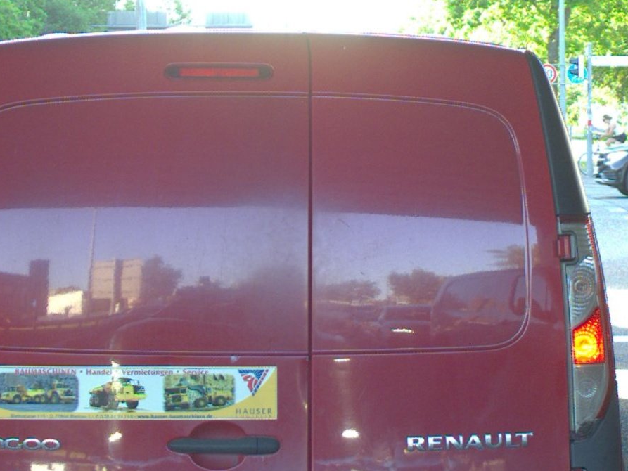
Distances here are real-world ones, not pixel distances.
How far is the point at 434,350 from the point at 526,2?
70640 mm

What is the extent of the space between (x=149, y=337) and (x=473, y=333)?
684 mm

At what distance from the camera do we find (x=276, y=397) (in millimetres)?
5110

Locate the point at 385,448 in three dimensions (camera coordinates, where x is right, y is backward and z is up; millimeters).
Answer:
(153, -5127, -450)

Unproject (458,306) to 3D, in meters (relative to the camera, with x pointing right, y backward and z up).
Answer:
(0.31, -5.11, -0.15)

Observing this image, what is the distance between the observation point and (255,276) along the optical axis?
509cm

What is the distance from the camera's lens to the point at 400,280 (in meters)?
5.10

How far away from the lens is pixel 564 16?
7470 cm

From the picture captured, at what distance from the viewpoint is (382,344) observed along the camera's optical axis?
5.12 m

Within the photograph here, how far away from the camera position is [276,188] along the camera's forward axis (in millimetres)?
5106

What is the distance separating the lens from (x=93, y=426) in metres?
5.08

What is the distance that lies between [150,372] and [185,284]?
0.66ft

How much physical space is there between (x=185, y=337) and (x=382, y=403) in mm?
438

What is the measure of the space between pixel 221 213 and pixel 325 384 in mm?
420

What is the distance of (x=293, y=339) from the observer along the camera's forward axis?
5.07 metres

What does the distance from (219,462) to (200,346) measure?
0.82 feet

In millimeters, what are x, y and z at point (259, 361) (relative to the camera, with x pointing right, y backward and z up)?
(-116, -5066, -264)

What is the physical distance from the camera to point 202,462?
512cm
